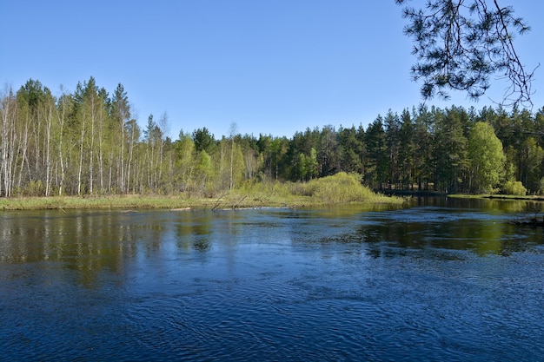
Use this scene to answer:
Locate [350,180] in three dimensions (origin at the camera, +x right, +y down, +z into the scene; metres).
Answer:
(9.37, -0.10, 50.41)

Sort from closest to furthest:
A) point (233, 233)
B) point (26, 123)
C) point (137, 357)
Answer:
point (137, 357) → point (233, 233) → point (26, 123)

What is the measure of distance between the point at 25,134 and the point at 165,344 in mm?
40801

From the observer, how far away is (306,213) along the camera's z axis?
113 ft

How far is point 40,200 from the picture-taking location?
3462 centimetres

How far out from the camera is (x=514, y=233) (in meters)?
22.9

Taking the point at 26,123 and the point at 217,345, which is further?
the point at 26,123

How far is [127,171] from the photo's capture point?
52781mm

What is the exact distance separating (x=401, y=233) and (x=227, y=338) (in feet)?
54.7

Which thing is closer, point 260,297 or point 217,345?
point 217,345

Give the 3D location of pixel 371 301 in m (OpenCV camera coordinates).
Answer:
(2.40, 2.91, 10.20)

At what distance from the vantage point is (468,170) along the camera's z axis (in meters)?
71.7

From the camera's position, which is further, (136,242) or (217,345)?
(136,242)

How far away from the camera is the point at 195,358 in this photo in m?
7.05

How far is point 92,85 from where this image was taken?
6112cm

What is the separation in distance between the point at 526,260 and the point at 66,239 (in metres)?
18.5

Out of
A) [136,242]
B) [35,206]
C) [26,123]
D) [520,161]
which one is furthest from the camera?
[520,161]

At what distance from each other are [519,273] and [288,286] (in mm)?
7397

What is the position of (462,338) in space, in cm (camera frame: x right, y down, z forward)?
(362, 299, 803)

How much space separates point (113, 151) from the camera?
4912 cm

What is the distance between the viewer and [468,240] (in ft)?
66.5

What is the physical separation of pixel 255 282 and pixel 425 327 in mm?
4904

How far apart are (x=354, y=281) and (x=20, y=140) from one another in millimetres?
42349
